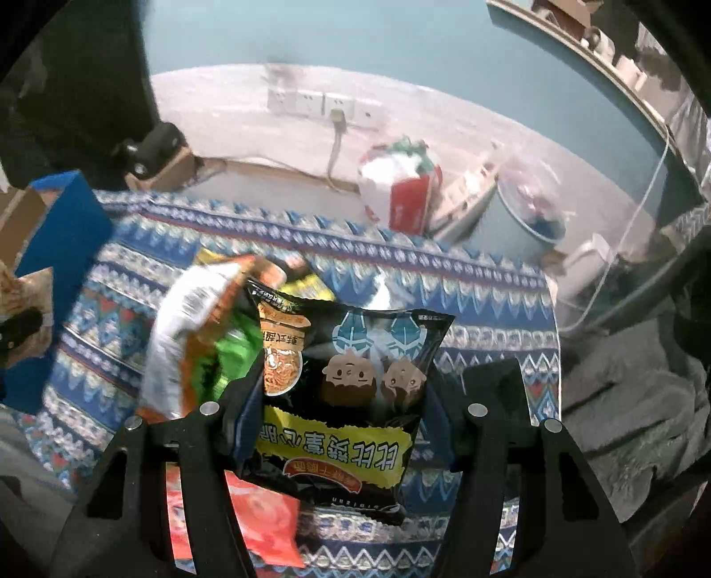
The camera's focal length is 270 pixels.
Measured from the camera, the closer of point 569,307 and point 261,401 is point 261,401.
The estimated depth of point 361,338 from the camera is 9.6 centimetres.
From the camera's viewpoint, the closer of point 431,226 and point 133,221 is point 133,221.
The distance between the camera and point 301,313 comes out to 10.2 centimetres.
Seen from the camera, point 407,134 lies at a depth of 66.2 centimetres.
